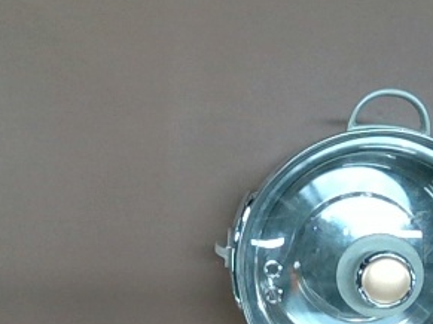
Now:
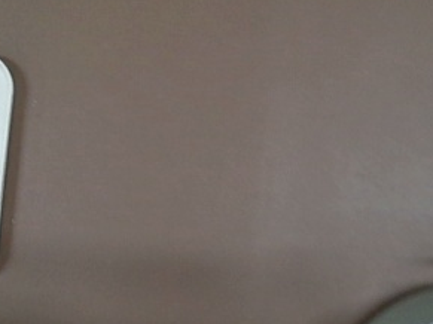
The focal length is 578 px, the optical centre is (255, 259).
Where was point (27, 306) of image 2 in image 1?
out of view
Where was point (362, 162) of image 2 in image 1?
[260, 34]
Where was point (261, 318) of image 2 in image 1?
[178, 179]
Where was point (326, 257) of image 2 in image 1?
[233, 122]
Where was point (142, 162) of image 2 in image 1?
[65, 44]
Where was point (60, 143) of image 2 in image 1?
out of view
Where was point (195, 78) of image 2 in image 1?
out of view
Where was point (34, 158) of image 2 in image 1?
out of view
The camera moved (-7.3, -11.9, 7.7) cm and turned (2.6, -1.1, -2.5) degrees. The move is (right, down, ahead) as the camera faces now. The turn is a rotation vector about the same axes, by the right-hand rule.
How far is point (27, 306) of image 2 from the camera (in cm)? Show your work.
Same point in image 1: out of view, so can't triangulate
Depth by eye: about 57.0 cm
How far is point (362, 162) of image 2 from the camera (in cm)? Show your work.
Same point in image 1: (260, 34)
Lens distortion: small
With the camera's turn undone = (260, 34) rotated by (-2.6, 1.1, 2.5) degrees = (280, 64)
Parallax in y = 64 - 162 = -98 px
Pixels from centre = 64 - 259 = -195 px
Depth = (focal length * move down - pixels from centre * move ahead) / parallax = (578 * (-11.9) - (-195) * 7.7) / (-98) = (-6878.2 - (-1501.5)) / (-98) = -5376.7 / (-98) = 54.9 cm
